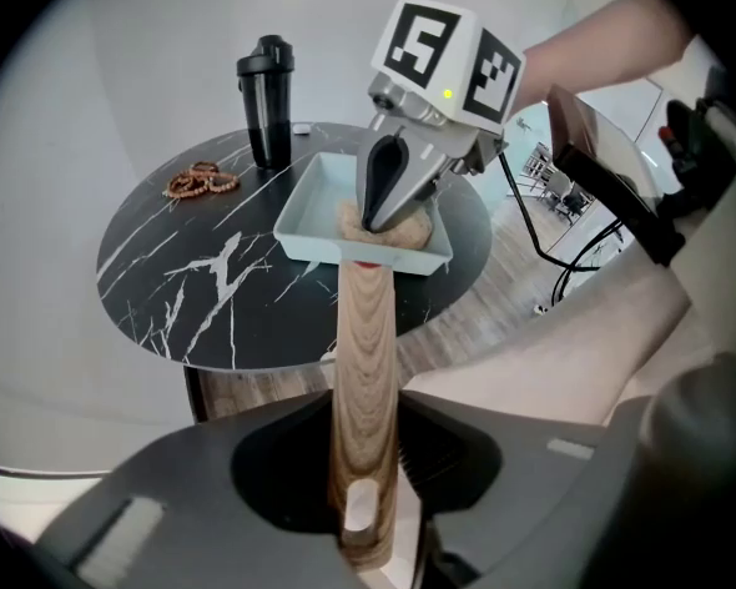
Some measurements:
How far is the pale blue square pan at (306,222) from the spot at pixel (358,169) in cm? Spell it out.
eight centimetres
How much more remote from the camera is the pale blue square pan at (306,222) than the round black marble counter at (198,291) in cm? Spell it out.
six centimetres
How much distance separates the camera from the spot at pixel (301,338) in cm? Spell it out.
fourteen centimetres
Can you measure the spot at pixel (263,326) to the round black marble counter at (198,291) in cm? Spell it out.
eight centimetres
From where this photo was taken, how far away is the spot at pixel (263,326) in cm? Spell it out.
fourteen centimetres
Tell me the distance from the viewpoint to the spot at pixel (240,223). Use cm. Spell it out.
nineteen centimetres
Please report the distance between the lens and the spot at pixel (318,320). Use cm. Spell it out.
fifteen centimetres
